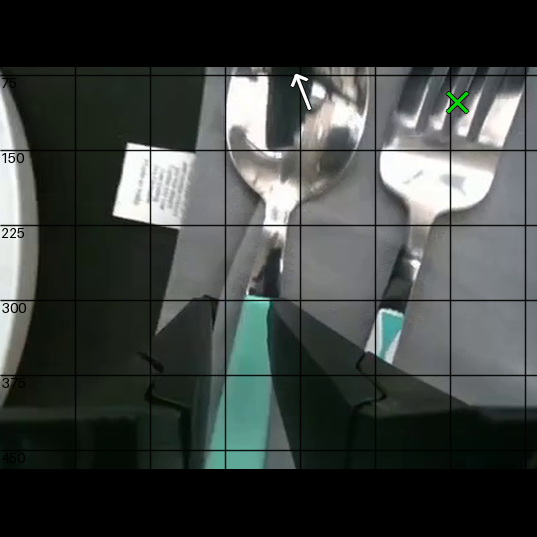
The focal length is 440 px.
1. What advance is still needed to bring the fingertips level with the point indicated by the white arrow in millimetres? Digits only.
35
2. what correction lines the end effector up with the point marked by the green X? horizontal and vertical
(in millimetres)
right 53 / up 52
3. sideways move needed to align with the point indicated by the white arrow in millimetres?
right 14
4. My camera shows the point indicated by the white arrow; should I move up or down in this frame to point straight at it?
up
